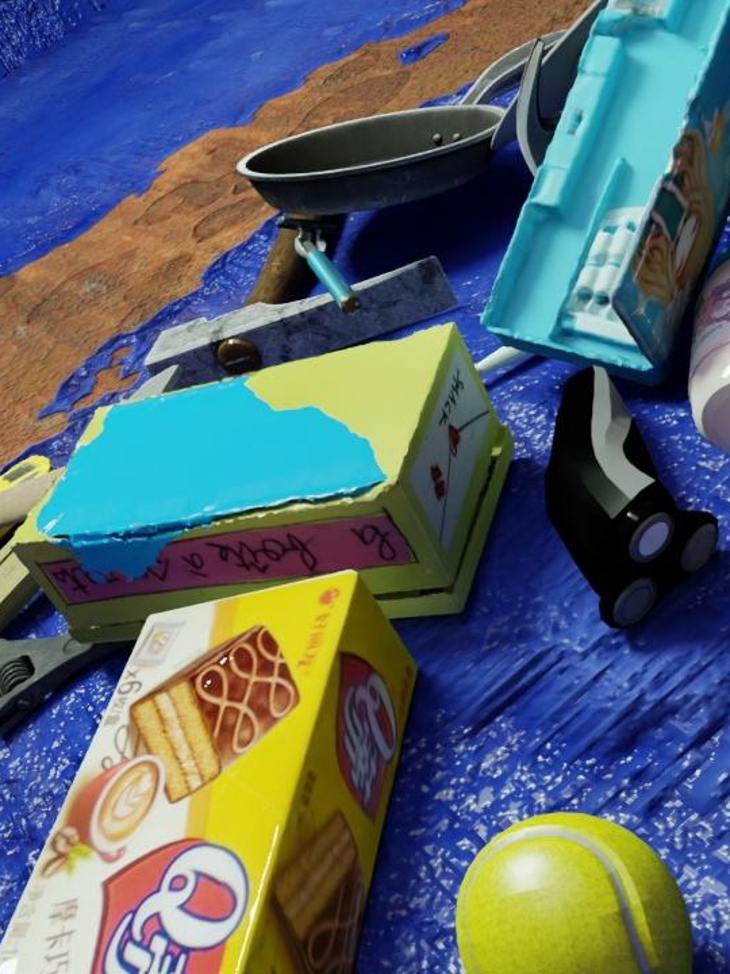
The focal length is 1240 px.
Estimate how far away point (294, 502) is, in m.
0.564
